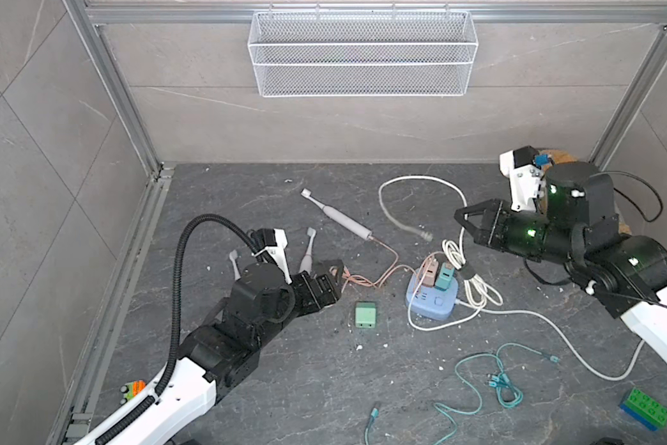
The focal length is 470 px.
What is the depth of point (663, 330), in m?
0.45
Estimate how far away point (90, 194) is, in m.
0.99
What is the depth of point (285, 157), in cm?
126.3
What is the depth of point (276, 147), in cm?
122.7
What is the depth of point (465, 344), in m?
0.92
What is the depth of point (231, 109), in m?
1.14
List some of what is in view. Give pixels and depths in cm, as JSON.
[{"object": "white wire mesh basket", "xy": [392, 60], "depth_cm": 90.0}, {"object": "green charging cable", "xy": [534, 349], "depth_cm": 91.3}]
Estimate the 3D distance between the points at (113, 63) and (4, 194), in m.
0.40
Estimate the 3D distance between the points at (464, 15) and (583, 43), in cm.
29.1
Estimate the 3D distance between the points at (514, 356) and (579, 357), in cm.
12.3
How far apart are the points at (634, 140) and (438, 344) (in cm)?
71.6
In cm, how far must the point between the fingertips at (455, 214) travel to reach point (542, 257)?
15.8
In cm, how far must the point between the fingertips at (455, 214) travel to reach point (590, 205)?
23.0
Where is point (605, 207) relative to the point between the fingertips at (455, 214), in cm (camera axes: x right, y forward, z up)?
12.3, -19.5, 1.2
